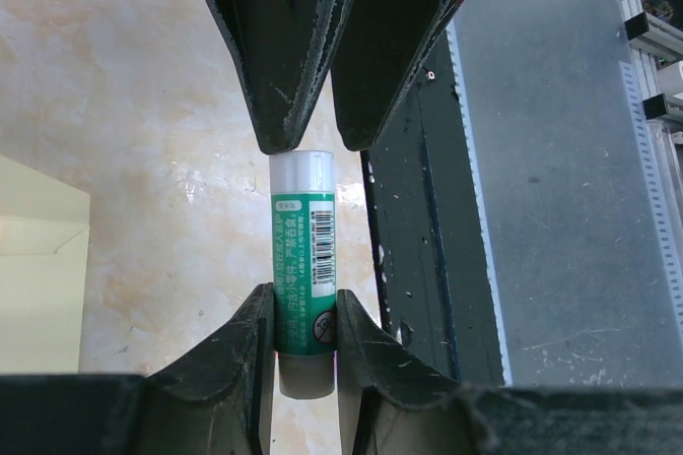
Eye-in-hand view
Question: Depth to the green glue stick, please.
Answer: 12.4 centimetres.

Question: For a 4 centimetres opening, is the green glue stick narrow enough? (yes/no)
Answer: Yes.

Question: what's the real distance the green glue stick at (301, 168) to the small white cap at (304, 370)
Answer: 5.9 centimetres.

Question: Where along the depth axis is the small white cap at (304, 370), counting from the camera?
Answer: 12.9 centimetres.

